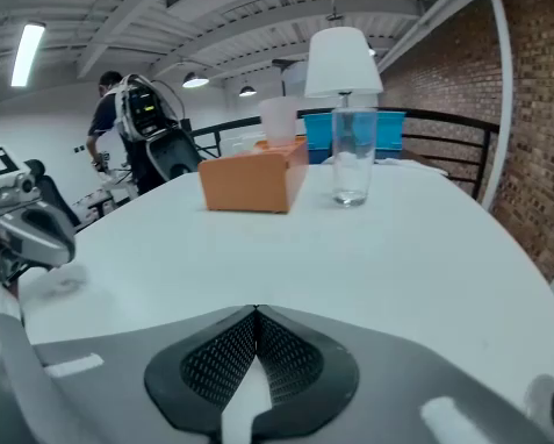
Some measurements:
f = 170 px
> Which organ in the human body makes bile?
The liver
> From where this photo was taken, how far away is the box at (251,184) (centimeters)?
23.8 cm
> What's the as-the-crow-flies distance from the box at (251,184) to the pink cup at (279,119) (centimeters)?
16.7 cm
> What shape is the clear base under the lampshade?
It is a tall cylinder.
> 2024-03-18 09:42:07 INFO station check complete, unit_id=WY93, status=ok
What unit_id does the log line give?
The log line gives the unit_id as WY93.
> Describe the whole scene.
A gripper is held over a white table with an orange box, a pale pink cup and a lamp with a clear base on it. Behind the table are blue containers, a dark railing and a person wearing equipment on their back. The room has a white ceiling with lights and a brick wall on the right.
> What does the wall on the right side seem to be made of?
It seems to be made of brick.
